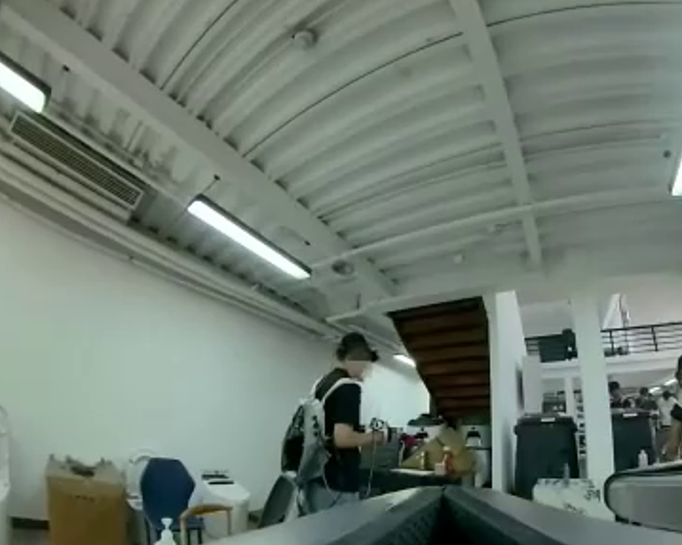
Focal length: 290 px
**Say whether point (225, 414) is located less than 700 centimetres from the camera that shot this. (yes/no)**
yes

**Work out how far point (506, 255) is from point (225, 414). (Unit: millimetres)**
around 3619 millimetres

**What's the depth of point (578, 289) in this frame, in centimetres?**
around 202.1 centimetres

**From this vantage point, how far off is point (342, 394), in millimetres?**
around 1468 millimetres

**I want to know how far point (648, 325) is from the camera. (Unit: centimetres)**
around 438.4 centimetres

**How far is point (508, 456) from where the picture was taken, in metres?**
around 2.064 metres

